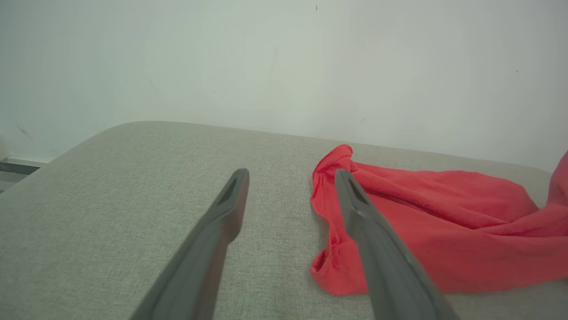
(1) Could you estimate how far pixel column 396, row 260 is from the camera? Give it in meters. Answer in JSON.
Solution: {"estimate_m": 0.063}
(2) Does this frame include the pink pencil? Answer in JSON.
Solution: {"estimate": false}
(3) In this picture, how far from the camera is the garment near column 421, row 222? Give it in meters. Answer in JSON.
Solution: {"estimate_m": 0.205}
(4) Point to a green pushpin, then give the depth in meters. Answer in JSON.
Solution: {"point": null, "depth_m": null}
